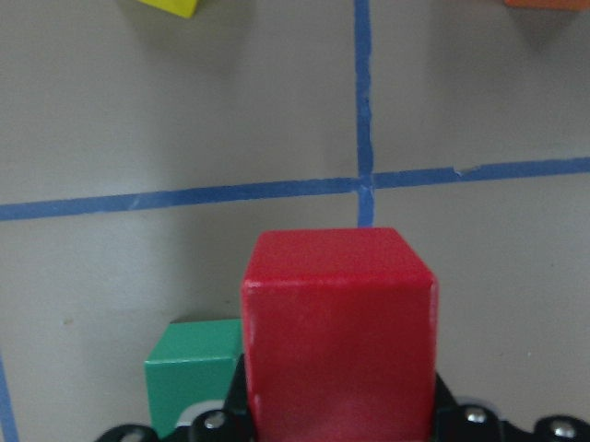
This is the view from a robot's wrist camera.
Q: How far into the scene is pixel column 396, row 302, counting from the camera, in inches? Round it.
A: Around 4 in.
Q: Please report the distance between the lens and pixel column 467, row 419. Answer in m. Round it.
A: Estimated at 0.11 m.
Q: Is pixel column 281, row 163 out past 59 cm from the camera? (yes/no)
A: No.
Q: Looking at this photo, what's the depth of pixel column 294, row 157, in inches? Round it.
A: Looks like 10 in.
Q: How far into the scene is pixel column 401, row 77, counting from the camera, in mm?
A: Looks like 251 mm.
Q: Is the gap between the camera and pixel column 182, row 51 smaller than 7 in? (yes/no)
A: No.
